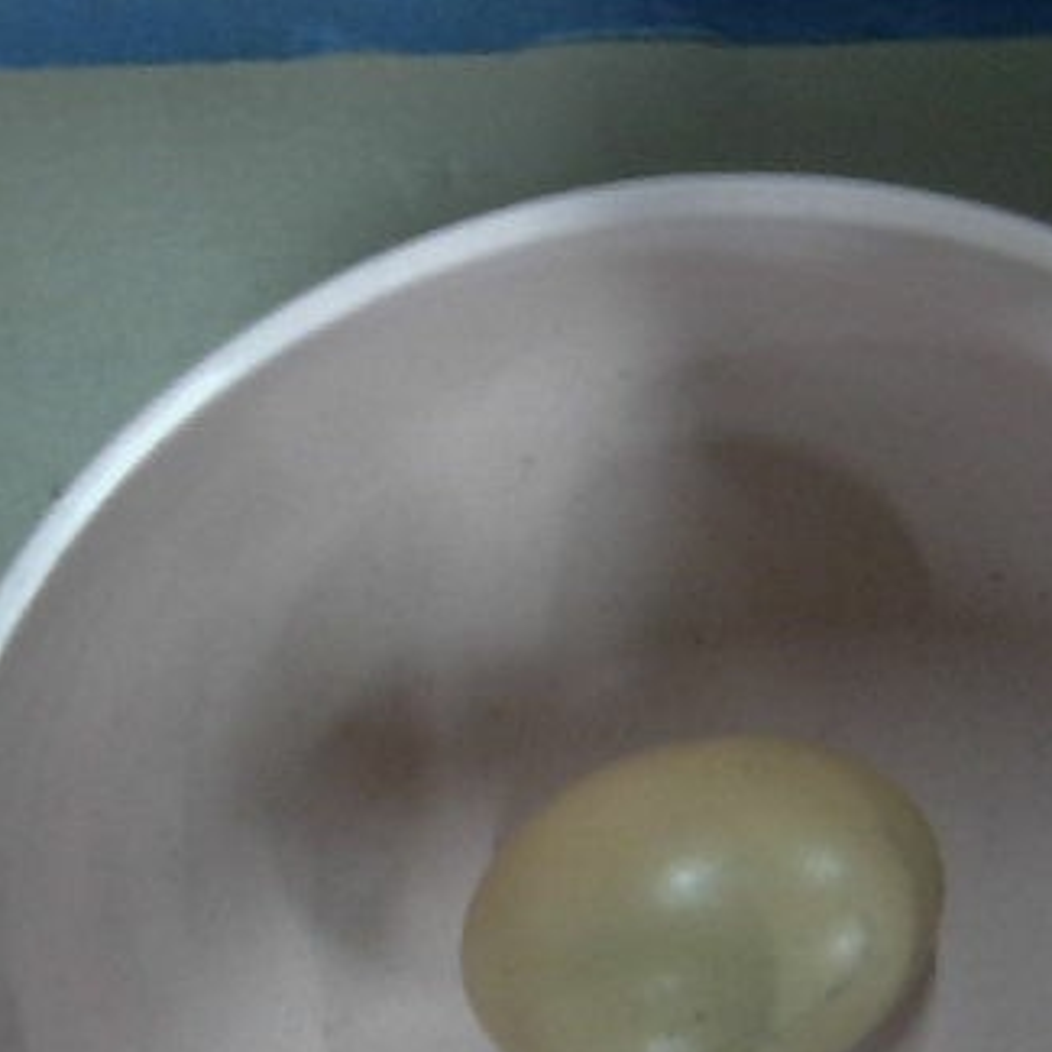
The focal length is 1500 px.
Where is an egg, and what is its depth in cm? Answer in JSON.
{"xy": [713, 911], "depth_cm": 16.8}
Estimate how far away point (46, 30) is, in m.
0.184
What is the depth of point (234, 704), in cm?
17.6
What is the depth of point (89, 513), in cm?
12.6
